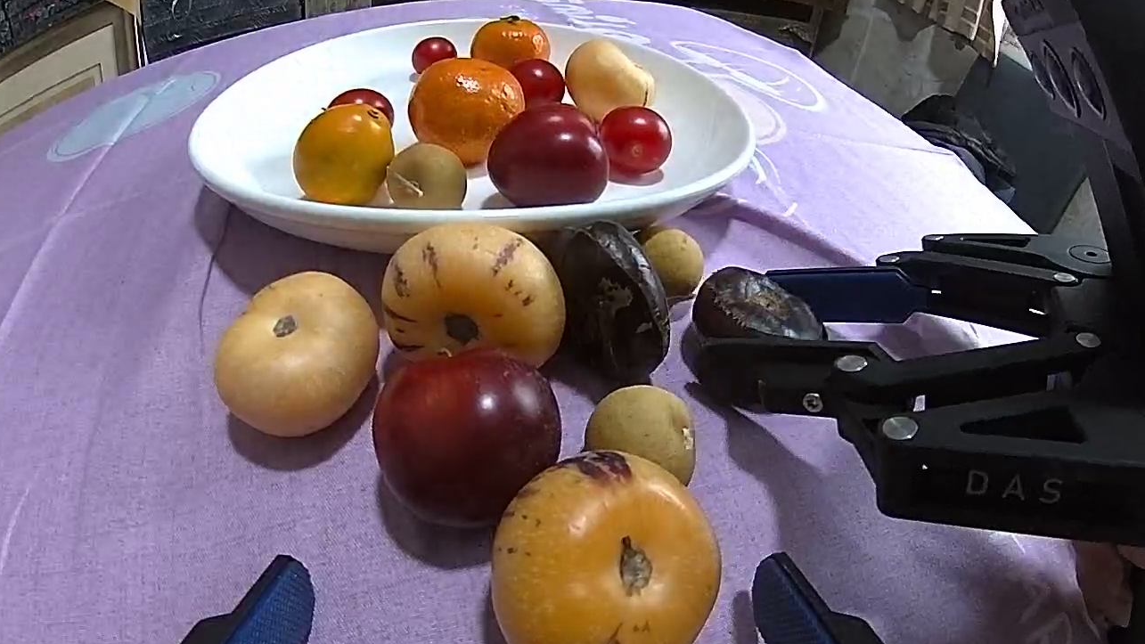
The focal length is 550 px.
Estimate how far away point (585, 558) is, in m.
0.088
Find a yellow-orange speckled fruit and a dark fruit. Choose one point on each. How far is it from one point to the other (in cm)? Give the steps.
Yellow-orange speckled fruit: pixel (603, 552), depth ~ 8.8 cm
Dark fruit: pixel (465, 427), depth ~ 10.7 cm
Difference in the image plane ~ 3.2 cm
Depth difference = 10.7 - 8.8 = 1.9 cm
Straight-line distance = sqrt(difference in the image plane**2 + depth difference**2) = sqrt(3.2**2 + 1.9**2) = 3.7 cm
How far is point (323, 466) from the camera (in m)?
0.136
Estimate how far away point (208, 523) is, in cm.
12.2
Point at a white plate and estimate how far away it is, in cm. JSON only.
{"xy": [242, 138], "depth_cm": 20.7}
